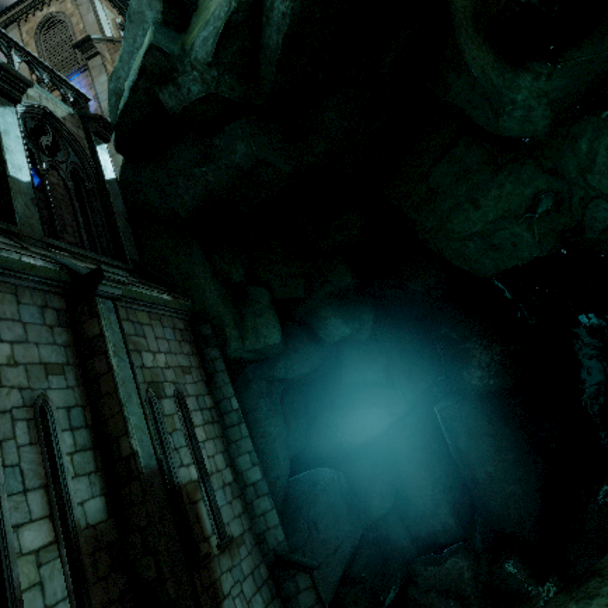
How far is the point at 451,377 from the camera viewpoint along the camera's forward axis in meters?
18.5

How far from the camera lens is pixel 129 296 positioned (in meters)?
9.33

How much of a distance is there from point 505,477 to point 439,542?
3431 mm

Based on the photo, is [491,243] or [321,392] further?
[321,392]

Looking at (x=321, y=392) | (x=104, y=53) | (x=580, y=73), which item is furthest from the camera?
(x=104, y=53)

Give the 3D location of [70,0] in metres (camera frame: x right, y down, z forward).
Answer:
(-11.24, -14.66, 20.60)

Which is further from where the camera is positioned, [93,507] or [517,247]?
[517,247]

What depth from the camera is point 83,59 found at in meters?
19.7

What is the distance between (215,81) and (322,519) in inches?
523

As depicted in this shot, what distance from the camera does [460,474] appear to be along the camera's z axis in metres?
18.0

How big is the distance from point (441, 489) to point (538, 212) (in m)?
12.0

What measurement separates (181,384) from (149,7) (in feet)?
27.3

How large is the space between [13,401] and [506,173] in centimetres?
971

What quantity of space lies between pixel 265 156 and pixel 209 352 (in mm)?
5074

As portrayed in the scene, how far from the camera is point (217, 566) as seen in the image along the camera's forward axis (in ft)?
28.4

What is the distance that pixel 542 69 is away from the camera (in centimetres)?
597

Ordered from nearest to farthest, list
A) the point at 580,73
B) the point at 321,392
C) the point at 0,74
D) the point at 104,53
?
1. the point at 580,73
2. the point at 0,74
3. the point at 321,392
4. the point at 104,53

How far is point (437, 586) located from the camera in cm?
1661

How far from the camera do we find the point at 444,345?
18690mm

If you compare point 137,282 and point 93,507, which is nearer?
point 93,507

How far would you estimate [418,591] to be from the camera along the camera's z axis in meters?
16.6

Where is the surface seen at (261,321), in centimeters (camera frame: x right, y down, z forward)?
(-112, 43, 1222)

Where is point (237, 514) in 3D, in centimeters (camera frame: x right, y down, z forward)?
(-137, 435, 995)
